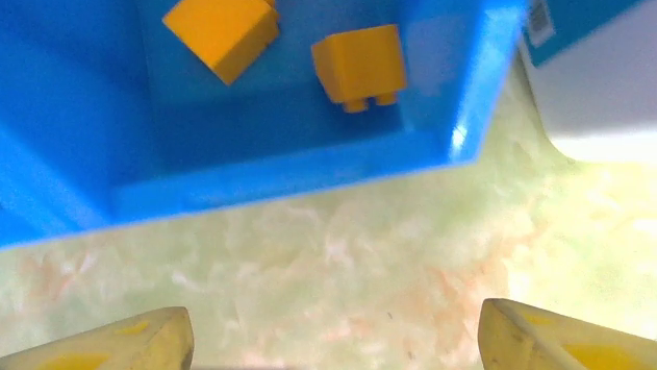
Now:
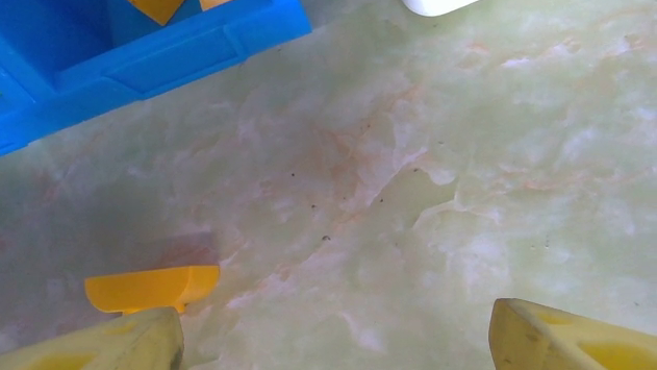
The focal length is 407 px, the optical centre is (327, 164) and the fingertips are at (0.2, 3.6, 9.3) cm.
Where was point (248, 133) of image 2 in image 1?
[338, 255]
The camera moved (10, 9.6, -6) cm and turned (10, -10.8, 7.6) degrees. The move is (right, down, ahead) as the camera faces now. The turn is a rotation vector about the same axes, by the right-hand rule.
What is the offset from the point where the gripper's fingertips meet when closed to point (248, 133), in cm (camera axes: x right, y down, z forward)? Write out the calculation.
Same point in image 1: (338, 255)
Lens distortion: small
Without the rotation = (338, 255) rotated by (-10, 10.8, -7.6) degrees = (437, 329)
Disparity in y = 329 - 133 = 196 px
Pixels from centre = 329 - 164 = 165 px
Depth = (focal length * move down - pixels from centre * move ahead) / disparity = (407 * 9.6 - 165 * (-6)) / 196 = (3907.2 - (-990)) / 196 = 4897.2 / 196 = 25.0 cm
Right of the camera = (x - centre x) * depth / focal length = (248 - 327) * 25.0 / 407 = -4.9 cm
Down from the camera = (y - centre y) * depth / focal length = (133 - 164) * 25.0 / 407 = -1.9 cm
Offset = (right, down, depth) - fingertips = (-4.9, -1.9, 25.0) - (0.2, 3.6, 9.3) = (-5.1, -5.5, 15.7) cm
Is that point where the fingertips would close? no
